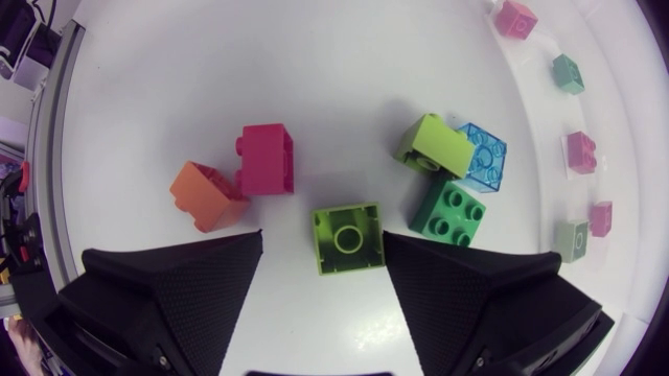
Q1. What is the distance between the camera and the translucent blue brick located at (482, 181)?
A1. Depth: 11.2 centimeters.

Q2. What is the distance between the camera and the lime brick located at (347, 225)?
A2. Depth: 11.2 centimeters.

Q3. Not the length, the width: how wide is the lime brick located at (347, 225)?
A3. 3.2 centimeters wide.

